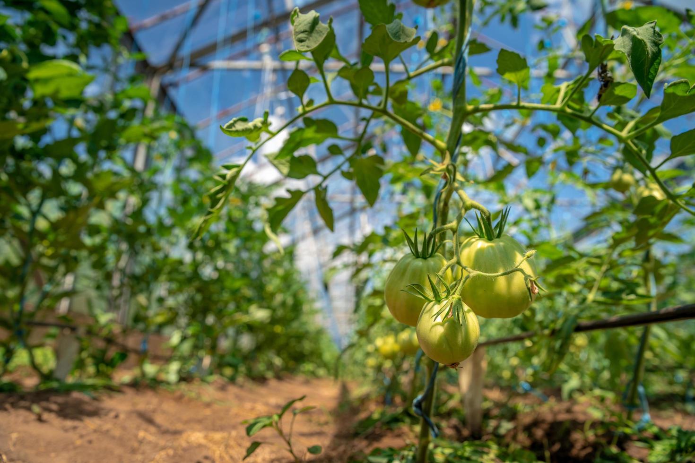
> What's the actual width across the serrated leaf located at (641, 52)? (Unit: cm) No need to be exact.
4 cm, roughly.
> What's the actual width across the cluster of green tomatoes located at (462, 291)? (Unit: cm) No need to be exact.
13 cm, roughly.
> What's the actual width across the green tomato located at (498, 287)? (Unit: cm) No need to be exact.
7 cm, roughly.
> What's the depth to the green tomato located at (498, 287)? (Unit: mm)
The green tomato located at (498, 287) sits about 469 mm away.
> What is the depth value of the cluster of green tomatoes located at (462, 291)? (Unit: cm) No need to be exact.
Approximately 49 cm.
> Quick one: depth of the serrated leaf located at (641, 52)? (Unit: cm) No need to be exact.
Around 48 cm.
